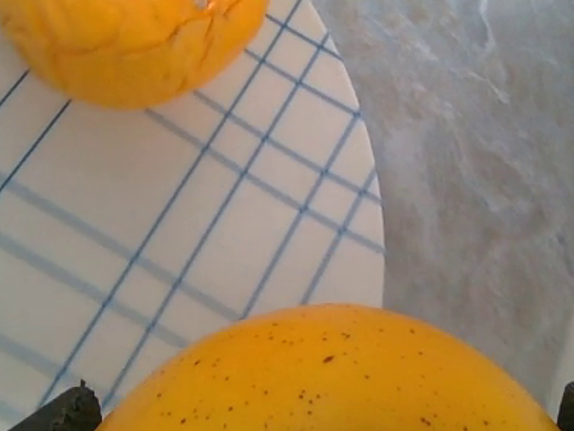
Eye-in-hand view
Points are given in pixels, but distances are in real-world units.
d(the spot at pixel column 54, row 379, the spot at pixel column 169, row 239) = 4.3 cm
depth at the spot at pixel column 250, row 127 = 17.0 cm
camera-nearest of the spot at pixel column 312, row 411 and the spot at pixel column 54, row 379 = the spot at pixel column 312, row 411
